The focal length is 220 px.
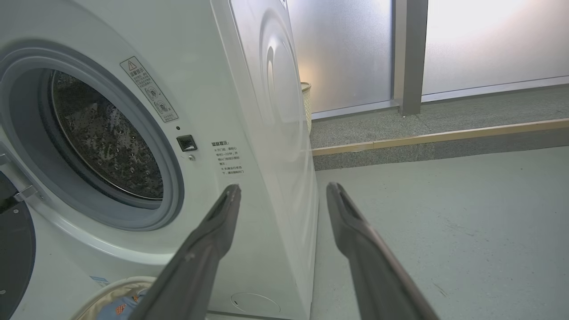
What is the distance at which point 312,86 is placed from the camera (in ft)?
3.92

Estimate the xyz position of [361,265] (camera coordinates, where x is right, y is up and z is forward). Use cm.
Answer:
(2.5, -3.3, 6.8)

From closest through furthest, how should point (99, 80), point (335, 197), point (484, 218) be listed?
point (335, 197)
point (99, 80)
point (484, 218)

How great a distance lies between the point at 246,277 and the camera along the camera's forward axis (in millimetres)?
407

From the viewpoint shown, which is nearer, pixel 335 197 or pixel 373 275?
pixel 373 275

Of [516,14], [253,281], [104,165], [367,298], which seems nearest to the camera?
[367,298]

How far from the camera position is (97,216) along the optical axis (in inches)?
17.04

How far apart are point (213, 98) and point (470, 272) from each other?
27.37 inches

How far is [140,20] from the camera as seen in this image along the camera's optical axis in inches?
8.11

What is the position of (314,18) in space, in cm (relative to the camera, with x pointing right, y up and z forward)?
(15.9, 67.0, 103.1)

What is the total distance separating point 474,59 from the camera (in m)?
1.00

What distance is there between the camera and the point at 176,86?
23.4cm

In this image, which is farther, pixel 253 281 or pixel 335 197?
pixel 253 281

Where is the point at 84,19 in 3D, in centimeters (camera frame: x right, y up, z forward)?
(-21.4, 15.2, 22.7)

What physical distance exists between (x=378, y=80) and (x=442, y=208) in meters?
0.73

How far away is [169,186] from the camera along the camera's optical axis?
339 millimetres

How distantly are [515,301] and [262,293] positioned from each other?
21.47 inches

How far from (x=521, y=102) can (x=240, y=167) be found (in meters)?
1.34

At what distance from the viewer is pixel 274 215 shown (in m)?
0.31

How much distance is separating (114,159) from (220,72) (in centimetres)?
40.7

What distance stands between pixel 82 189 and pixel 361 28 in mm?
1205

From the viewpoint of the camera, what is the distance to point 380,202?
782 mm

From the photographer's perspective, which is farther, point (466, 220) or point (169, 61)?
point (466, 220)
